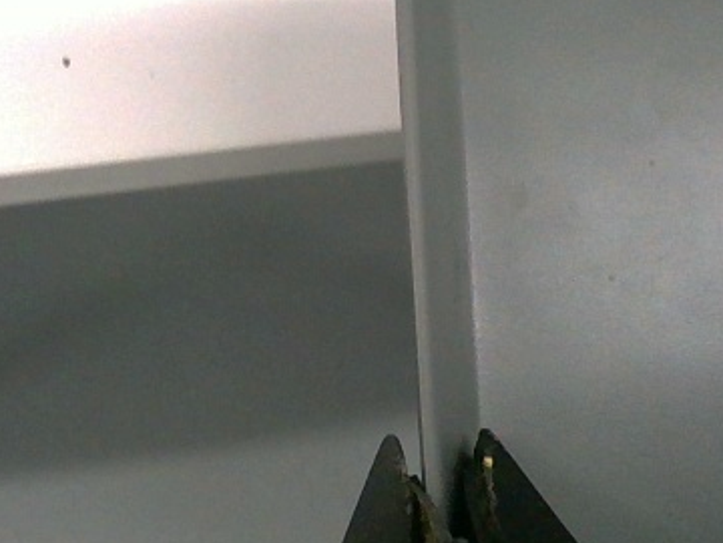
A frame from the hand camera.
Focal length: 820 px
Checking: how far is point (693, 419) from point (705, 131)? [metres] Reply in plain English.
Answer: Between point (693, 419) and point (705, 131), the distance is 0.042 metres.
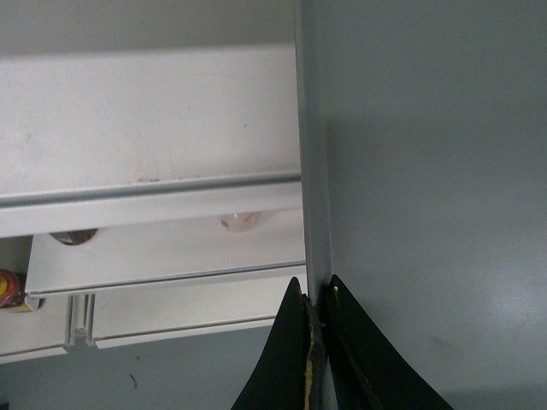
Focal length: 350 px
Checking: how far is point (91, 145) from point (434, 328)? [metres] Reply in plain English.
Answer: Between point (91, 145) and point (434, 328), the distance is 0.254 metres.
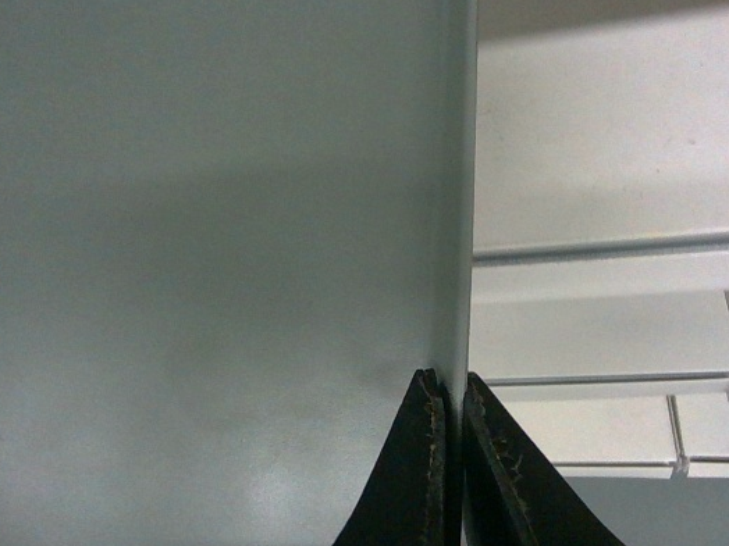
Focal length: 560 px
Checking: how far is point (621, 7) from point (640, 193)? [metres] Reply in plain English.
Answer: Between point (621, 7) and point (640, 193), the distance is 0.126 metres.
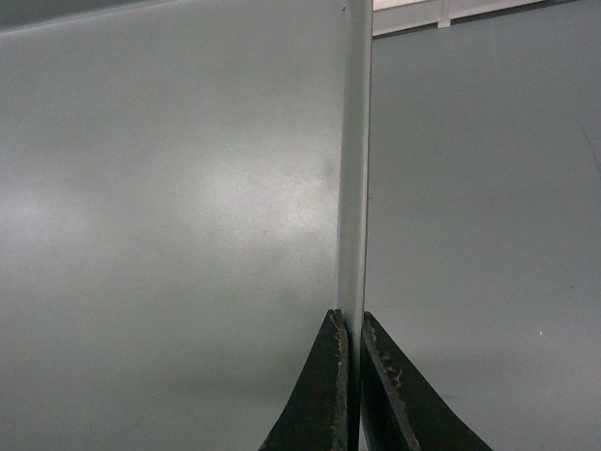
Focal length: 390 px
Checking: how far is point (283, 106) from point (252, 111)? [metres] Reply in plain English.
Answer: Between point (283, 106) and point (252, 111), the distance is 0.011 metres.
